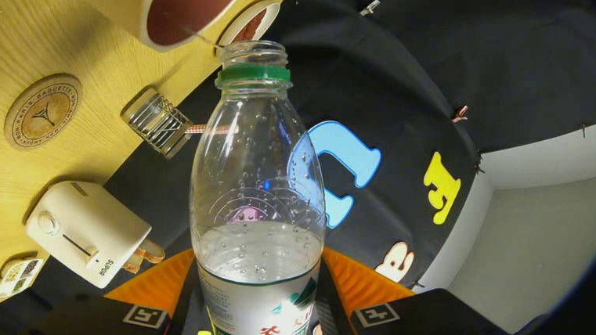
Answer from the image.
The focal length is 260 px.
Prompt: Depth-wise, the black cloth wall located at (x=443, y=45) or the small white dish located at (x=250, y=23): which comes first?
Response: The small white dish is closer to the camera.

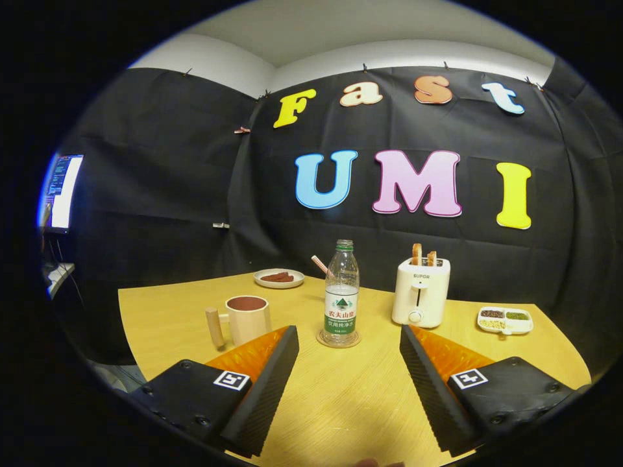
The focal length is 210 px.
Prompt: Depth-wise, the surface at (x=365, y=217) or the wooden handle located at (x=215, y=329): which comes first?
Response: The wooden handle located at (x=215, y=329) is closer to the camera.

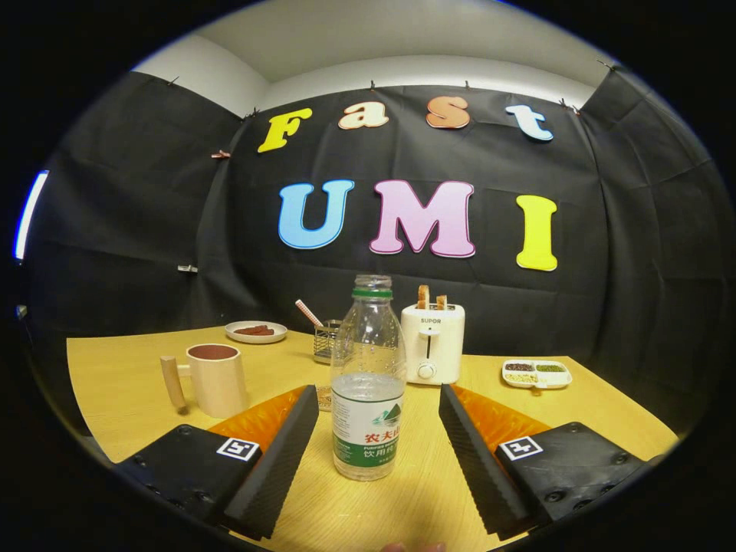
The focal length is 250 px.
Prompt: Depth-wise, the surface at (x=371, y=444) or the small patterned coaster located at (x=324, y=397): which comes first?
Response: The surface at (x=371, y=444) is closer to the camera.

